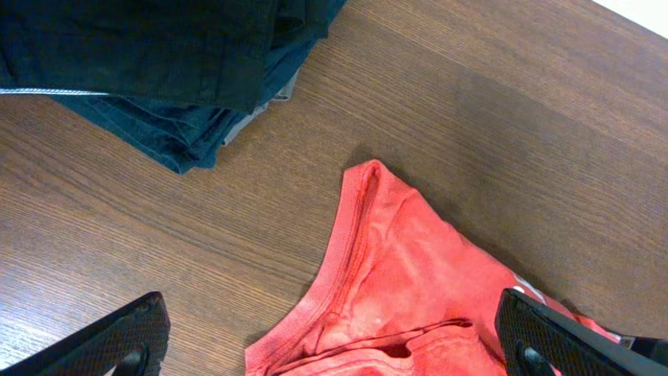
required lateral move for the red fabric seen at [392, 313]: right
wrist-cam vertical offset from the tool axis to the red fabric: down: 0.16 m
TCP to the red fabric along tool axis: 0.15 m
